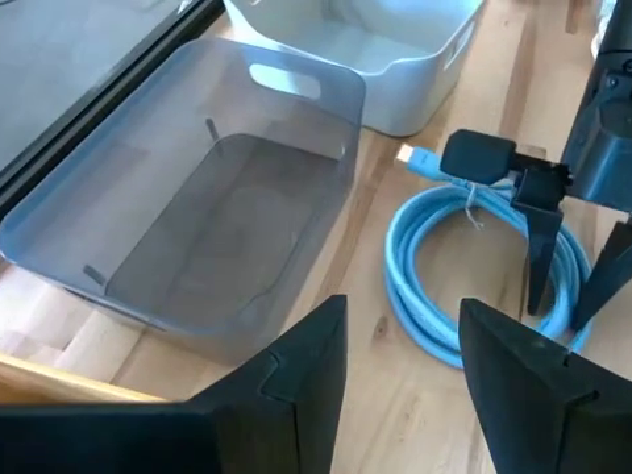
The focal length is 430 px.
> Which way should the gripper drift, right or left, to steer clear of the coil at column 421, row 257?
Left.
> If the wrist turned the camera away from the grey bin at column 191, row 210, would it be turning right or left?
Right.
